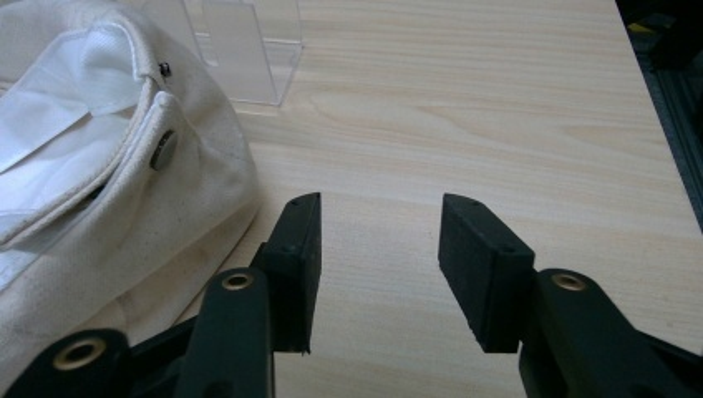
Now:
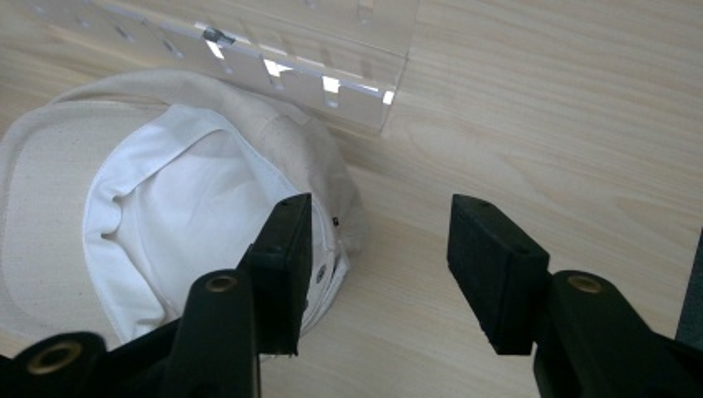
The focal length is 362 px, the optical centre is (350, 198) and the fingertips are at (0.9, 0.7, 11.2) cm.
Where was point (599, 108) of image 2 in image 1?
[508, 58]
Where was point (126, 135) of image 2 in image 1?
out of view
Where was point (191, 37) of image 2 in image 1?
out of view
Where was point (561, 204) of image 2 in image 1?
[503, 142]
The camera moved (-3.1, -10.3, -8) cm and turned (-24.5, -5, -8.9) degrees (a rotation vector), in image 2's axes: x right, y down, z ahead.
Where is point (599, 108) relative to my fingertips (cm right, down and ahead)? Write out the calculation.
In image 1: (508, 58)
Lens distortion: small
With the camera's turn undone = (508, 58) rotated by (24.5, 5, 8.9) degrees = (650, -143)
Disparity in y = -143 - 108 = -251 px
Pixels from centre = -143 - 198 = -341 px
Depth = (focal length * move down - pixels from centre * move ahead) / disparity = (362 * (-10.3) - (-341) * (-8)) / (-251) = (-3728.6 - 2728) / (-251) = -6456.6 / (-251) = 25.7 cm
Right of the camera ~ 17.9 cm
Down from the camera ~ -6.5 cm
Offset = (right, down, depth) - fingertips = (17.9, -6.5, 25.7) - (0.9, 0.7, 11.2) = (17.0, -7.2, 14.5) cm
Between the fingers? no
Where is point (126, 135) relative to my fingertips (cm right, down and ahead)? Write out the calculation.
In image 1: out of view, so can't triangulate
Depth by eye ~ 25.2 cm
Right of the camera ~ -15.8 cm
Down from the camera ~ -4.5 cm
Offset = (right, down, depth) - fingertips = (-15.8, -4.5, 25.2) - (0.9, 0.7, 11.2) = (-16.7, -5.2, 14.0) cm
Between the fingers? no
